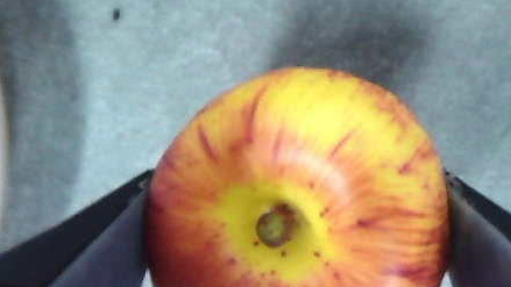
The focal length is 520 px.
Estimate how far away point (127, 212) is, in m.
0.105
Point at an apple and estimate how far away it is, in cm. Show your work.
Position in the image: (298, 198)
Edge pixels: (147, 214), (447, 214)
Apparent span = 447 - 147 = 300 px
Real span ≈ 6.4 cm
Distance = focal length × real span / apparent span = 520 × 6.4 / 300 = 11.1 cm
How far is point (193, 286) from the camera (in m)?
0.106
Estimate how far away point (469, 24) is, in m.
0.165
